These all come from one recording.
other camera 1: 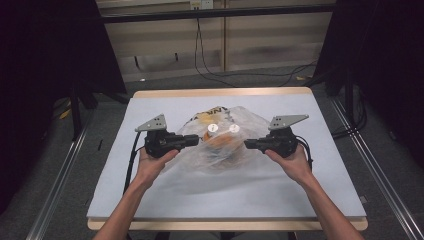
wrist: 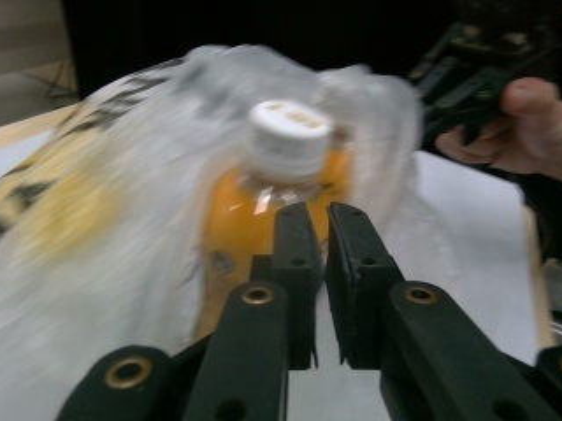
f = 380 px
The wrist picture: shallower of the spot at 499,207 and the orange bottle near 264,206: orange bottle near 264,206
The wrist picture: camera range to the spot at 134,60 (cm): 129.4
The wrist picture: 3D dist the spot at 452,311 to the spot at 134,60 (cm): 143.9
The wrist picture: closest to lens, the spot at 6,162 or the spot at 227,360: spot at 227,360
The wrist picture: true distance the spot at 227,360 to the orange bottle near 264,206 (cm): 7.4
